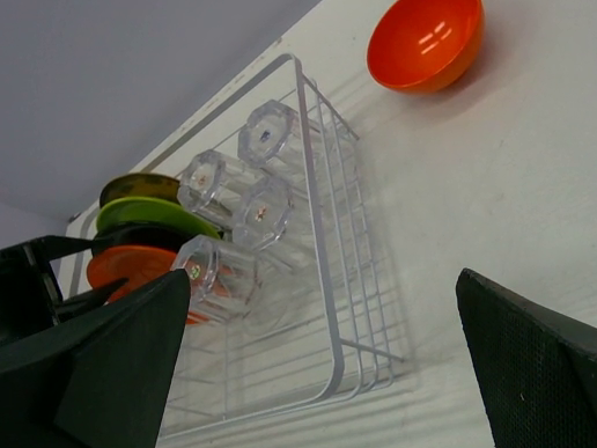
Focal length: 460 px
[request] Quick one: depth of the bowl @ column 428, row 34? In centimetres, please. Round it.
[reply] About 43 cm from the camera.
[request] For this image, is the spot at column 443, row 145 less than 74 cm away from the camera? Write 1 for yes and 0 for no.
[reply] 1
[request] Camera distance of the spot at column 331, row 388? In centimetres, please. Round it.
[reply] It's roughly 27 cm from the lens.
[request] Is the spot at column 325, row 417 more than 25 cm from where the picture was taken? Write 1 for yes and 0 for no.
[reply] 1
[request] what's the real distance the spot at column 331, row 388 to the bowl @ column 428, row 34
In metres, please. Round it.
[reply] ~0.34 m
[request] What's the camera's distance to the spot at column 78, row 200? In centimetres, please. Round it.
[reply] The depth is 101 cm.
